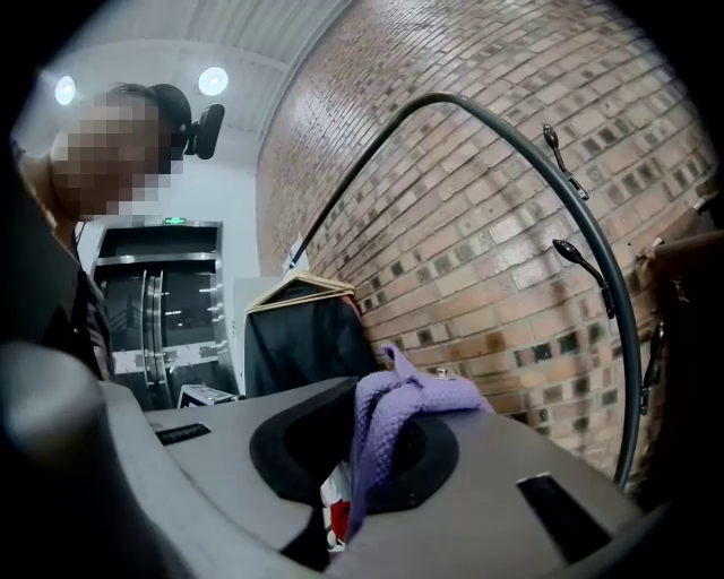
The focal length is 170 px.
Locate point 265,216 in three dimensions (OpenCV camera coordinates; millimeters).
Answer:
(-1305, -984, 2066)

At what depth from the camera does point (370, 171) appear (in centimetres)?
66.2

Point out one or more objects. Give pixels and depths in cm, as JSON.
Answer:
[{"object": "dark garment", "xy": [306, 339], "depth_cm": 62.4}]

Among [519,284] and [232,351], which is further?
[232,351]

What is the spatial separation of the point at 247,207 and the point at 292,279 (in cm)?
292.2

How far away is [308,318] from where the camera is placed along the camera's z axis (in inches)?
26.26

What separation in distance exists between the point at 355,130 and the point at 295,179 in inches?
30.46

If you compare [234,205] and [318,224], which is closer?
[318,224]

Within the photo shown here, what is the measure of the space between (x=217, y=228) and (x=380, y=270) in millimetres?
2865

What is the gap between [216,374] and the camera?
1.573m

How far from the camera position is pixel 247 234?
242.3 centimetres

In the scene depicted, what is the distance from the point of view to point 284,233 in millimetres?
1446

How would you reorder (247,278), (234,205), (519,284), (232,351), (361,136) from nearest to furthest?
1. (519,284)
2. (361,136)
3. (247,278)
4. (232,351)
5. (234,205)

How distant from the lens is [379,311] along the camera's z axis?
673mm

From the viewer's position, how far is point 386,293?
0.642 metres

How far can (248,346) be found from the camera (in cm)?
56.8

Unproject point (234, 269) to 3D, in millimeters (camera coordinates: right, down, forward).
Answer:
(-1809, -270, 2131)

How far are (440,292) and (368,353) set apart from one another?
1.167 ft
